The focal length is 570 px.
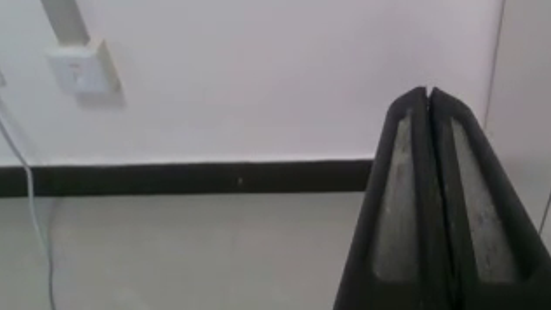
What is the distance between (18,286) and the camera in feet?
2.441

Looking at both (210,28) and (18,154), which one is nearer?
(210,28)

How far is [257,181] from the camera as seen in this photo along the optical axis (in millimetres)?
755

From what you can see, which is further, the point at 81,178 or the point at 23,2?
the point at 81,178

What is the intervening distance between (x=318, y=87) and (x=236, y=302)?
0.267 m

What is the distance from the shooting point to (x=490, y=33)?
1.932ft

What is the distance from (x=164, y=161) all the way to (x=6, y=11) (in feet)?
0.789

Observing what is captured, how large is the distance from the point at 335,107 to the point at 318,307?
23.6cm

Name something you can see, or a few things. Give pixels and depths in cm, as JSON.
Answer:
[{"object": "floor", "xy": [175, 300], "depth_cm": 70.1}]

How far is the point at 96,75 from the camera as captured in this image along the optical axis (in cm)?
66.1

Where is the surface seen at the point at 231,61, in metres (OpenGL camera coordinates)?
(-0.047, 0.105, -0.652)

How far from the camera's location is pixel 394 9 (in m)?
0.584

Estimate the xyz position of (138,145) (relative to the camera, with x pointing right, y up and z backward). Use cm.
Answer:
(-16.5, 1.3, -74.9)

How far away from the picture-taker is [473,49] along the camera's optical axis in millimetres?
605

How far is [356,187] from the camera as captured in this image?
74.8 centimetres

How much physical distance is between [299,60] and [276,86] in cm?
4.5

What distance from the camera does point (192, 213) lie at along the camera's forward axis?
77.5cm
